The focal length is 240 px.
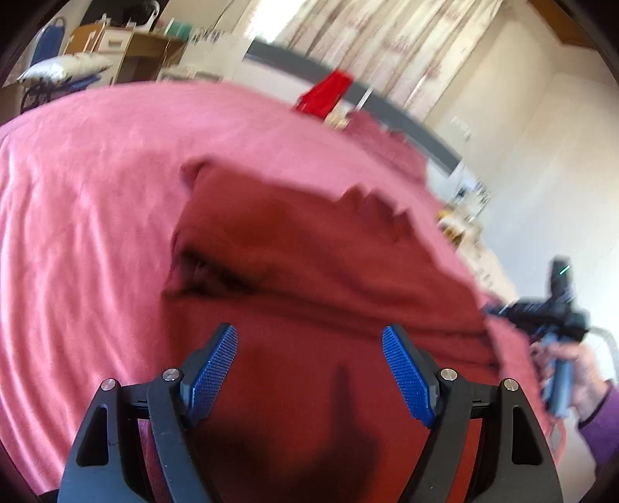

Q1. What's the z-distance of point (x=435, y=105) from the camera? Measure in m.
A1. The camera is 1.45 m from point (x=435, y=105).

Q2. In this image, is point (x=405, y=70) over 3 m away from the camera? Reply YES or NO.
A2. NO.

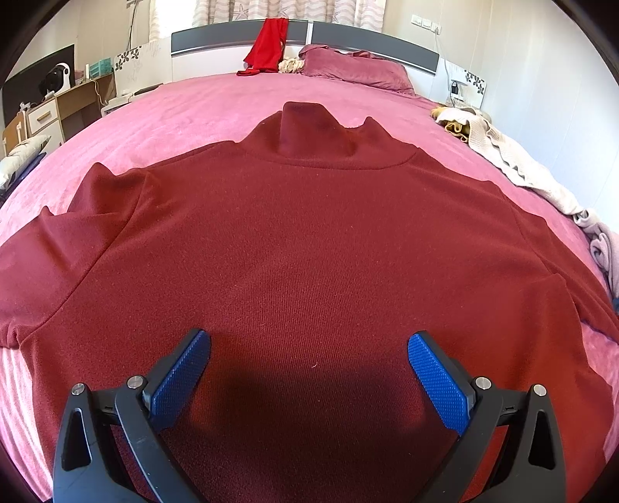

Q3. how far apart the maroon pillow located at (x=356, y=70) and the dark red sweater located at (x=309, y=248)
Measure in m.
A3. It's about 1.45 m.

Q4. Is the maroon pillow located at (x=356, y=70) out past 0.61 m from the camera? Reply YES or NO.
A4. YES.

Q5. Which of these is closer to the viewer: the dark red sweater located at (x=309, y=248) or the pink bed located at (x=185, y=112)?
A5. Going with the dark red sweater.

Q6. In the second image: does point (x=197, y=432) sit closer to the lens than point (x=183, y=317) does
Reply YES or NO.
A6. YES.

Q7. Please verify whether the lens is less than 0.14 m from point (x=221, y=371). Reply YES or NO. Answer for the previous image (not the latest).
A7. YES.

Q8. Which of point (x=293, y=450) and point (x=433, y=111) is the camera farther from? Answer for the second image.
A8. Point (x=433, y=111), it's more distant.

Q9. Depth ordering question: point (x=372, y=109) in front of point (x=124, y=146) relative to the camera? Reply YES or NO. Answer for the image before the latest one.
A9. NO.

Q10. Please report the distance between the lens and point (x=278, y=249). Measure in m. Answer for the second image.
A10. The depth is 0.13 m.

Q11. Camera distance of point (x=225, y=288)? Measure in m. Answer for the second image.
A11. It's roughly 0.11 m from the lens.

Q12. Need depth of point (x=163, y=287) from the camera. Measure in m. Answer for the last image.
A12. Point (x=163, y=287) sits about 0.10 m away.

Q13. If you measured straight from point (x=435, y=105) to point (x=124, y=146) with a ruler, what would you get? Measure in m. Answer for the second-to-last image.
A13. 2.12 m

